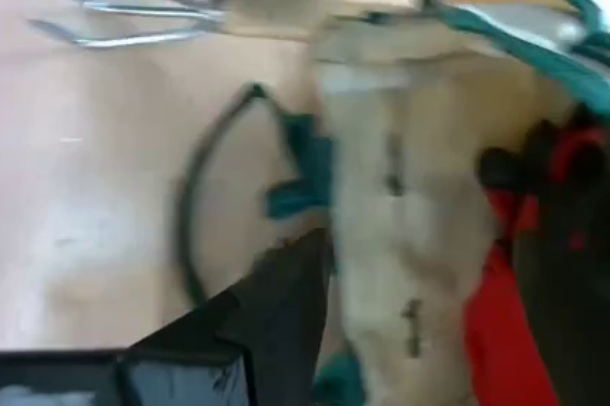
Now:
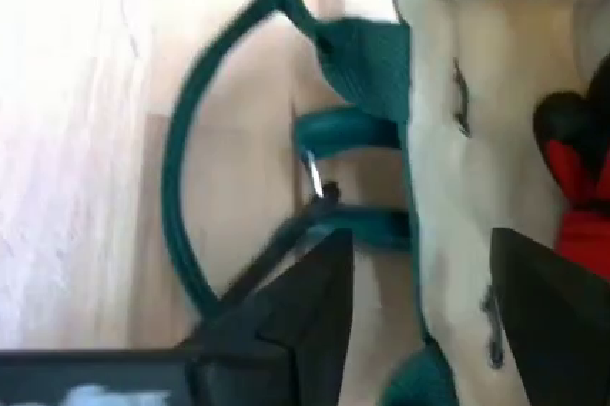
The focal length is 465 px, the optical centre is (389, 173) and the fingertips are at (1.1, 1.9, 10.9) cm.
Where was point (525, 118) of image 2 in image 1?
[465, 169]
